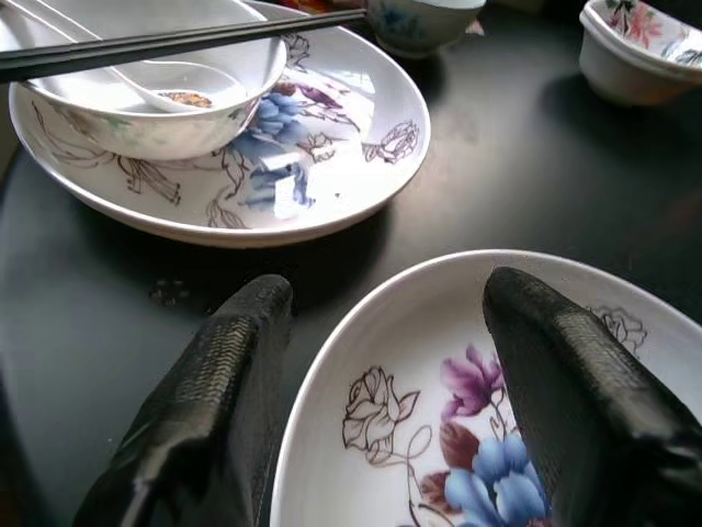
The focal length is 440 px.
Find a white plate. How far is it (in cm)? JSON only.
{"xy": [342, 145], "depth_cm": 27.0}
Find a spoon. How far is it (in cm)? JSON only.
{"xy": [213, 88], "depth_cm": 25.7}
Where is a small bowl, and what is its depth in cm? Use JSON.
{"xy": [640, 55], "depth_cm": 34.6}
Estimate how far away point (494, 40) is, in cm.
43.7
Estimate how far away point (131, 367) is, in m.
0.17
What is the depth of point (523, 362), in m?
0.08
